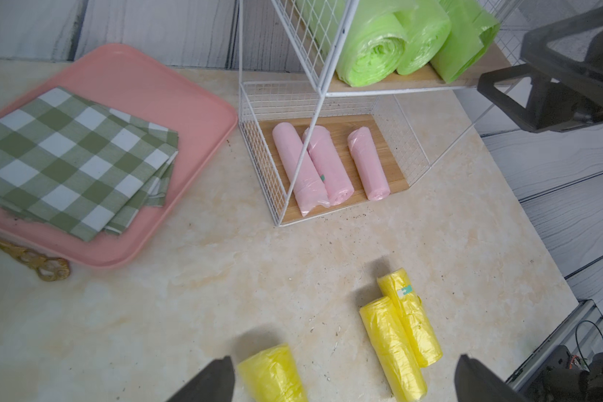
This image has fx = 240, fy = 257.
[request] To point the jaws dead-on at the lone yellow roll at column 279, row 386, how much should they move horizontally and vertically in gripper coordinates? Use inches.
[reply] left 2.6, down 7.2
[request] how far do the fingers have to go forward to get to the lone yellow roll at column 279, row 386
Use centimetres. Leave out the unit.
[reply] 10.6
